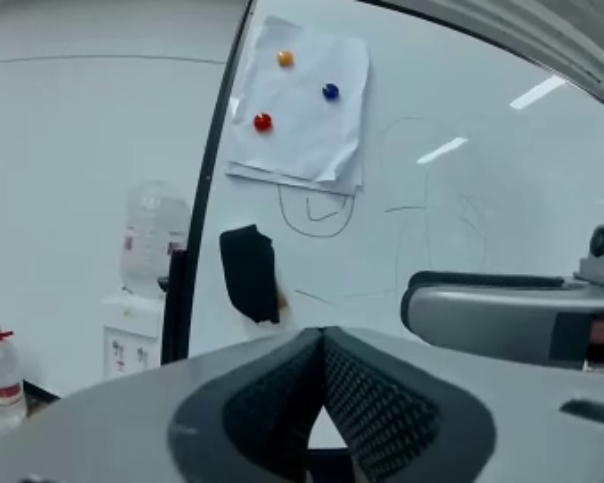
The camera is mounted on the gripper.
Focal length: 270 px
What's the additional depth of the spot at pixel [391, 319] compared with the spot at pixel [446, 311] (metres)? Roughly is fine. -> 0.32 meters
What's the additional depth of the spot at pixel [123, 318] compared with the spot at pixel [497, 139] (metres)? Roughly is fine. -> 0.53 meters
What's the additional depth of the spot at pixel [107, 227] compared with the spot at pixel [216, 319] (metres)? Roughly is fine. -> 0.80 meters
